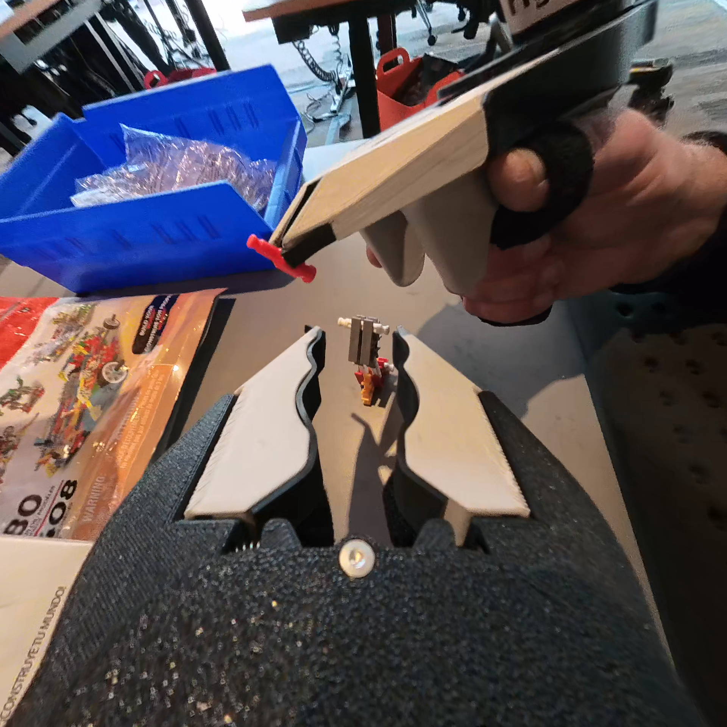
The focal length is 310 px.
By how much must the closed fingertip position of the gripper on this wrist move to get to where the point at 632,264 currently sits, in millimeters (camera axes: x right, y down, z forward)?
(141, -36, 8)

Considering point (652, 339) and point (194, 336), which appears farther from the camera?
point (194, 336)

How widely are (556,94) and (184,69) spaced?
2852 millimetres

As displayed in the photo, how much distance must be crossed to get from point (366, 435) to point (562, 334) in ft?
0.561

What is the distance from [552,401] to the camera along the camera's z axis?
0.215 m

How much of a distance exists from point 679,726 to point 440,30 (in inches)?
132.16

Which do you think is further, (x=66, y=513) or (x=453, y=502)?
(x=66, y=513)

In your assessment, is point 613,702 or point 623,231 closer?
point 613,702

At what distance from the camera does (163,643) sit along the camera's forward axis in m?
0.042

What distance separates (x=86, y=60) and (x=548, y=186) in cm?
306.6

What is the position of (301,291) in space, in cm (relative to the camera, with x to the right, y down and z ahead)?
(-6.2, -7.3, 30.7)

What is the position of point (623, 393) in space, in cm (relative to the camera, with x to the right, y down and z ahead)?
(16.3, 1.9, 19.1)

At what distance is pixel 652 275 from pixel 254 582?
9.22 inches

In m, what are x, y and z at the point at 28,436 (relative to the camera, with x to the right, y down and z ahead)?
(-0.301, 0.065, 0.274)

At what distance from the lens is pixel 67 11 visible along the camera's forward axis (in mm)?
1551

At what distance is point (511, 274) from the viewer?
0.488 ft

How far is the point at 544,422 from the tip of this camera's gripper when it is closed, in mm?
148

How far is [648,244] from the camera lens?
0.154m

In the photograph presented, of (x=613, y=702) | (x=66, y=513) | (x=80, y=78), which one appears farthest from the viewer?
(x=80, y=78)

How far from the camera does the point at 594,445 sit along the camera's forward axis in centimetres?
19.8

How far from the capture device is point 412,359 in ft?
0.361

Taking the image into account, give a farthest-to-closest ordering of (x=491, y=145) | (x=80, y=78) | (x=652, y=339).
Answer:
(x=80, y=78) > (x=652, y=339) > (x=491, y=145)

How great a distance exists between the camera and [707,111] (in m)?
1.407

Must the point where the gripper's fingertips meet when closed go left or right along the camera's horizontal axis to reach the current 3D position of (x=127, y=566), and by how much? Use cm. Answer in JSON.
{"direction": "left", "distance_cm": 4.2}

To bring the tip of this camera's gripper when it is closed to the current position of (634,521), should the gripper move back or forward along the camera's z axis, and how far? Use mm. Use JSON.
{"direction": "forward", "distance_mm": 21}

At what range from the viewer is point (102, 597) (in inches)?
1.97

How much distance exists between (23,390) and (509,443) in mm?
428
